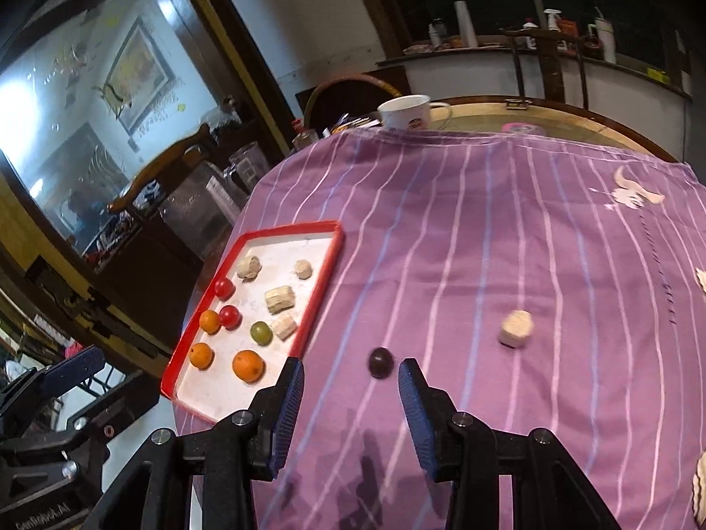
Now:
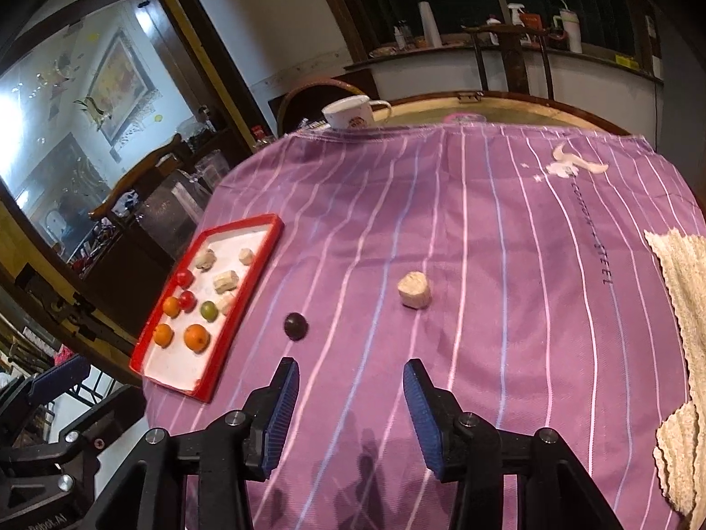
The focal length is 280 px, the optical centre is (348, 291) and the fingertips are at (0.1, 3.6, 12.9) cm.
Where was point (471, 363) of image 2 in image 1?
[569, 408]
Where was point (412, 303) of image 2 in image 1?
[513, 342]
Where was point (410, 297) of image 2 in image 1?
[515, 338]
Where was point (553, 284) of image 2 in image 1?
[634, 326]
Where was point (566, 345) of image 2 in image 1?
[643, 387]
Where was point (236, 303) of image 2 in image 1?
[300, 328]
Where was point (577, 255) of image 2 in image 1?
[652, 295]
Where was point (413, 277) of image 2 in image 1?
[519, 317]
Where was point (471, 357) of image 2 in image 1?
[568, 401]
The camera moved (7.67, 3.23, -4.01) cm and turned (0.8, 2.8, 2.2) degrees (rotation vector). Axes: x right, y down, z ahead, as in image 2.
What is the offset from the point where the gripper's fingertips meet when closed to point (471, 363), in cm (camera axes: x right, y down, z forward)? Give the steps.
Match in image 1: (569, 408)
Lens distortion: too large to triangulate
Depth by eye: about 21.3 cm
Right of the camera: about 10.3 cm
Down from the camera: about 6.0 cm
From the fingertips = (right, down, depth) - fingertips = (10.3, 6.0, 21.3) - (0.1, 3.6, 12.9) = (10.2, 2.4, 8.4) cm
Between the fingers? no
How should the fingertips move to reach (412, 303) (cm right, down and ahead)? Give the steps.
Match in image 1: (513, 342)
Lens distortion: too large to triangulate
Depth by eye: about 26.2 cm
Right of the camera = (x - centre x) * depth / focal length = (412 - 348) * 26.2 / 280 = 6.0 cm
Down from the camera = (y - centre y) * depth / focal length = (303 - 291) * 26.2 / 280 = 1.1 cm
From the fingertips = (right, down, depth) - fingertips = (6.0, 1.1, 26.2) - (0.1, 3.6, 12.9) = (5.9, -2.5, 13.3) cm
Between the fingers? no
